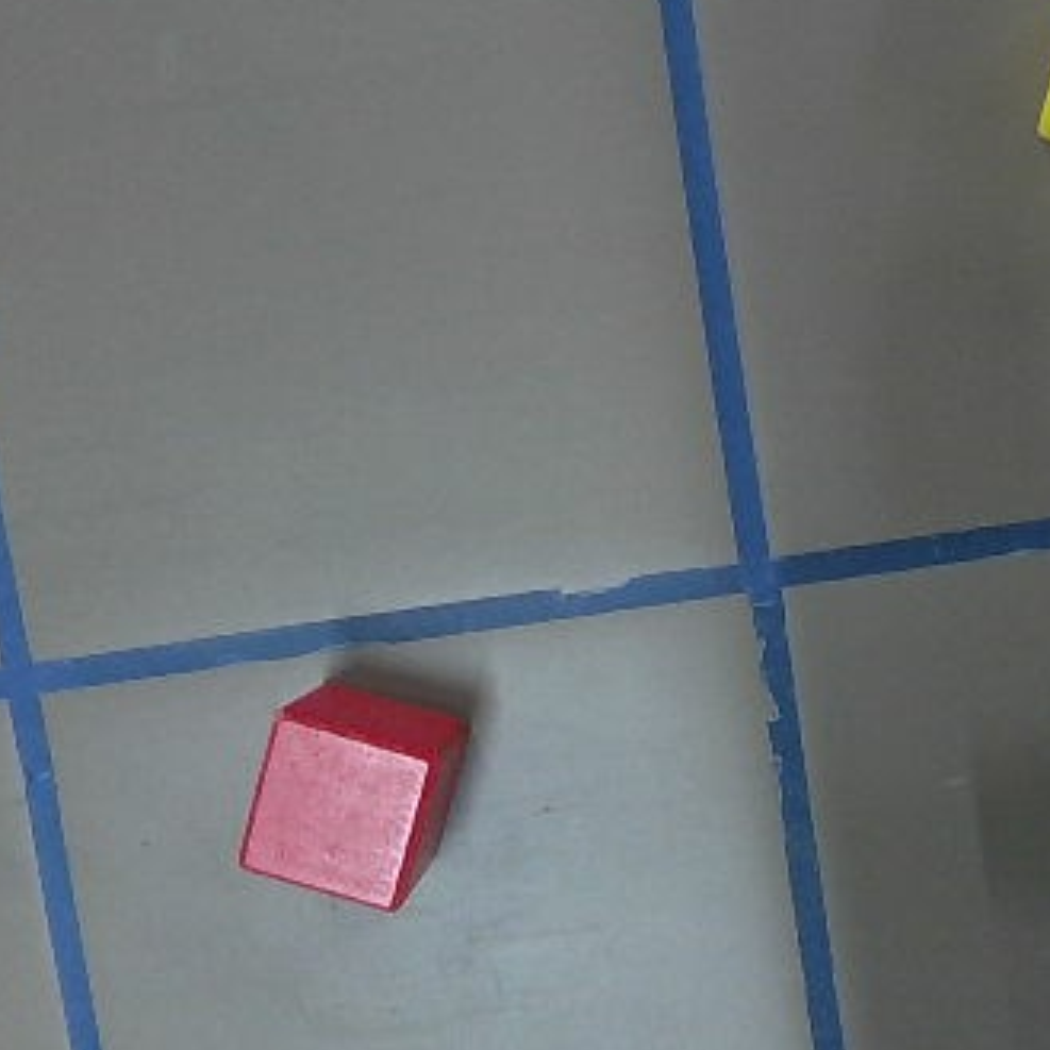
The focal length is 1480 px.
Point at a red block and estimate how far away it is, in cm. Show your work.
Pixel: (362, 764)
Edges: (325, 892), (380, 695)
Size in the image = sqrt((380 - 325)^2 + (892 - 695)^2) = 205 px
Actual size: about 6.1 cm
Distance from the camera = focal length * actual size / size in the image = 1480 * 6.1 / 205 = 44.0 cm
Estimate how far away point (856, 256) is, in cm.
45.0
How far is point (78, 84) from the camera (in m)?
0.452
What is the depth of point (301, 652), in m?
0.466
